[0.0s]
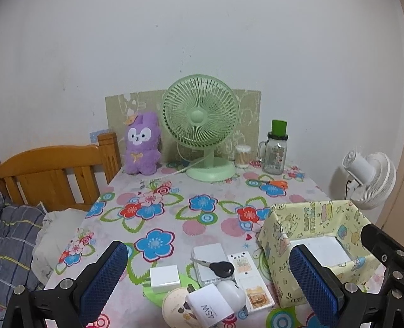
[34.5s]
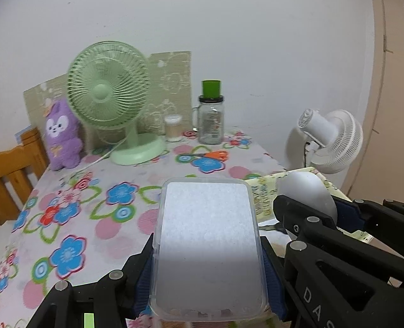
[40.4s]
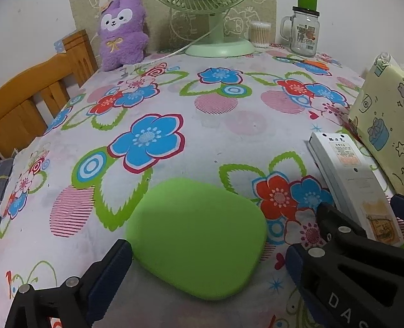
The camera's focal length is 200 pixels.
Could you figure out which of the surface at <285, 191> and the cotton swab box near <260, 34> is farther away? I think the cotton swab box near <260, 34>.
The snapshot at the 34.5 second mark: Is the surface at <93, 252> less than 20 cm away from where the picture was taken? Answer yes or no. no
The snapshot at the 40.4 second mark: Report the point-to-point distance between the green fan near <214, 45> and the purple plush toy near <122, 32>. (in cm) Somewhere around 22.5 cm.
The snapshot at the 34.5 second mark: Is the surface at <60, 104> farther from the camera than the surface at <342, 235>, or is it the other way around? The surface at <60, 104> is further.
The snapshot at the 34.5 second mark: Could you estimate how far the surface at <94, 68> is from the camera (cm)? 33.3 cm from the camera.
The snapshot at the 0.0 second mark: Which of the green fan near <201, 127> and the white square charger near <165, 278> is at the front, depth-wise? The white square charger, it seems.
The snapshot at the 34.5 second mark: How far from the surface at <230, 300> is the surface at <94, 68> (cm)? ~44.5 cm
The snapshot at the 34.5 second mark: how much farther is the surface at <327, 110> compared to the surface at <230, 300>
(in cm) 74.9 cm farther.
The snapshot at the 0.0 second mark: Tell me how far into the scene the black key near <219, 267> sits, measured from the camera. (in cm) The depth is 27.2 cm.
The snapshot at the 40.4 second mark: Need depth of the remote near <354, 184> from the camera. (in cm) 11.3 cm from the camera.
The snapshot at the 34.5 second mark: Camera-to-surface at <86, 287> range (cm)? It's about 6.2 cm away.
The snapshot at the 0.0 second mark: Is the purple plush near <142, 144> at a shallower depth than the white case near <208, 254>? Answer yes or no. no
